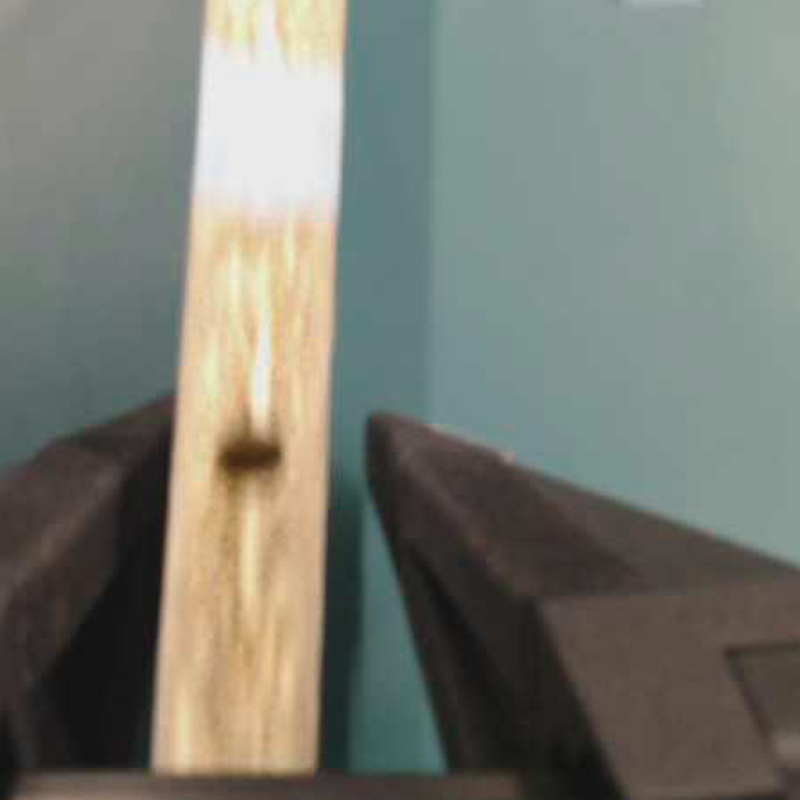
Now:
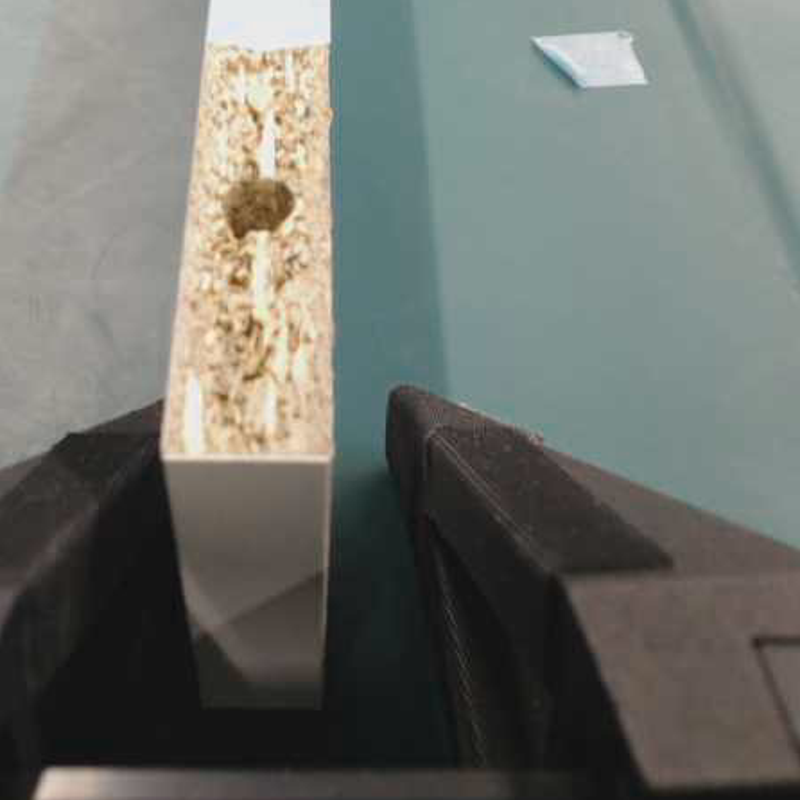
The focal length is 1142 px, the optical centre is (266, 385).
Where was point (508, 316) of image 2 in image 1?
[495, 362]
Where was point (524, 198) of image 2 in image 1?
[524, 222]
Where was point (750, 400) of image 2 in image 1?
[692, 462]
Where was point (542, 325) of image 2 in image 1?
[524, 373]
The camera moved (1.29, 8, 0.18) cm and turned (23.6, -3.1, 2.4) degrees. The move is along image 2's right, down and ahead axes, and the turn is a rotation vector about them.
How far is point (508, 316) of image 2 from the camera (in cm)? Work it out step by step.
In image 1: (495, 362)
Lens distortion: small
Without the rotation = (495, 362) rotated by (-23.6, 3.1, -2.4) degrees = (591, 847)
Shift in y = 847 - 316 = 531 px
Pixels from centre = 847 - 385 = 462 px
Depth = (focal length * move down - pixels from centre * move ahead) / shift = (1142 * 8 - 462 * 0.18) / 531 = (9136 - 83.16) / 531 = 9052.84 / 531 = 17.0 cm
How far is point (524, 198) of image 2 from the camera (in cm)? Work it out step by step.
In image 1: (524, 222)
Lens distortion: small
Without the rotation = (524, 222) rotated by (-23.6, 3.1, -2.4) degrees = (601, 689)
Shift in y = 689 - 198 = 491 px
Pixels from centre = 689 - 385 = 304 px
Depth = (focal length * move down - pixels from centre * move ahead) / shift = (1142 * 8 - 304 * 0.18) / 491 = (9136 - 54.72) / 491 = 9081.28 / 491 = 18.5 cm
